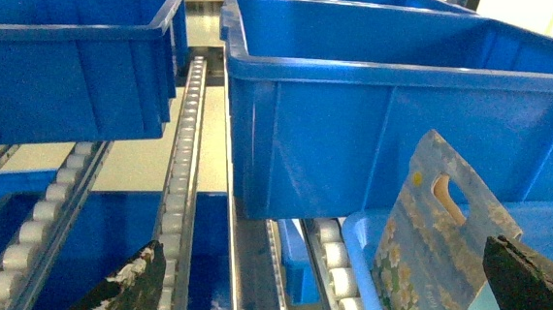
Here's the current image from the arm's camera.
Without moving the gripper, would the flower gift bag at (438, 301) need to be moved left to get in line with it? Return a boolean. True
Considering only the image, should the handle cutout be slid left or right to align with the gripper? Left
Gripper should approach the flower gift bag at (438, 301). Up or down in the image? Down
